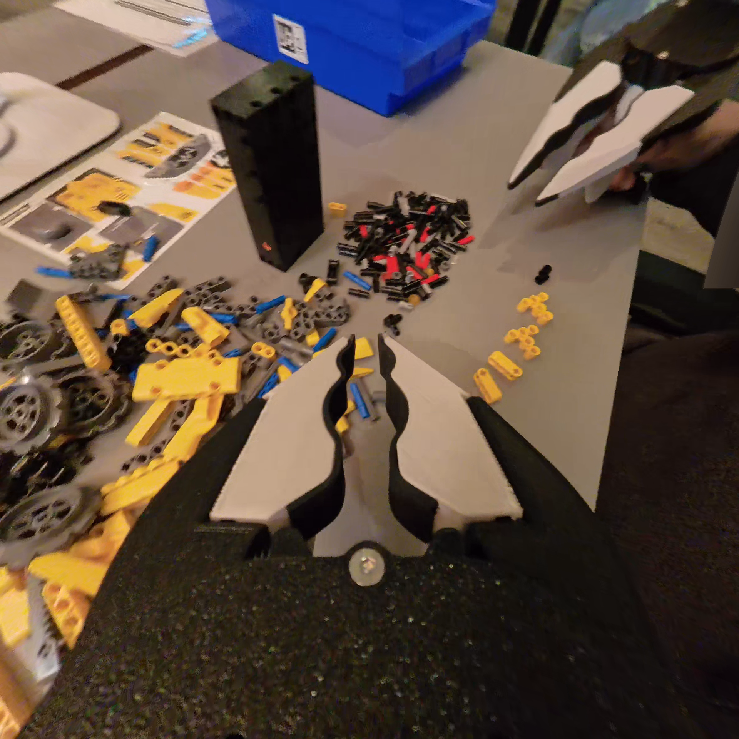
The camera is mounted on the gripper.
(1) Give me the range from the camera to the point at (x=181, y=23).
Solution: The camera is 403 mm from the point at (x=181, y=23).
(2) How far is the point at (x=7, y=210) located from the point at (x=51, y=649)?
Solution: About 312 mm, straight-line.
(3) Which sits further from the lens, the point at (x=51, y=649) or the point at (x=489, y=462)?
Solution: I think the point at (x=51, y=649).
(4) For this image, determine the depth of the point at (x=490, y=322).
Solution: Depth: 235 mm.
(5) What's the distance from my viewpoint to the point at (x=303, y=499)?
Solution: It's about 67 mm away.
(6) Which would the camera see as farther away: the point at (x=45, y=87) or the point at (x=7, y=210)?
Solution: The point at (x=45, y=87) is deeper.
